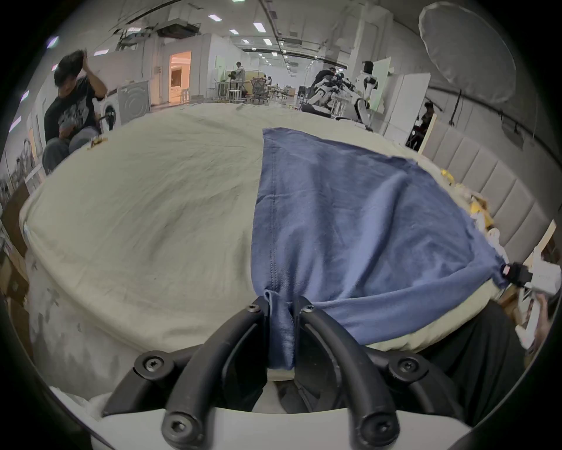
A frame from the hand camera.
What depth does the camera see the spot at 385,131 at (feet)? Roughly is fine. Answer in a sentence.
The spot at 385,131 is at a depth of 9 ft.
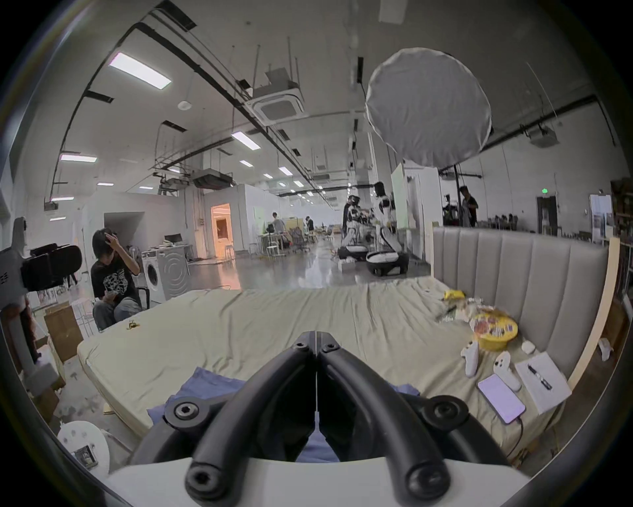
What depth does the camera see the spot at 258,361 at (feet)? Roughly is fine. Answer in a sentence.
The spot at 258,361 is at a depth of 2 ft.
